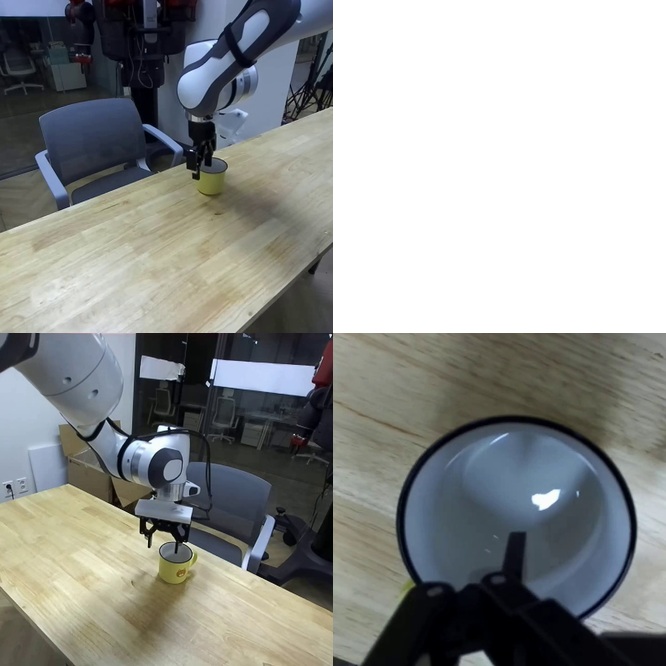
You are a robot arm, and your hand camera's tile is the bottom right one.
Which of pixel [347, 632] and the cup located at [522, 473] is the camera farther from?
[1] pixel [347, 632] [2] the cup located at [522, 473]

1

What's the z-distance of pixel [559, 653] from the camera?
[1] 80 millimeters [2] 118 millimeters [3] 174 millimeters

1

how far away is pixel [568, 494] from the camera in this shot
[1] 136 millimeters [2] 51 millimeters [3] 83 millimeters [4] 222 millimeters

4

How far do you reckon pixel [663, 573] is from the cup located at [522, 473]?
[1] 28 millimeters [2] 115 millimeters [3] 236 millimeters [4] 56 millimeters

2

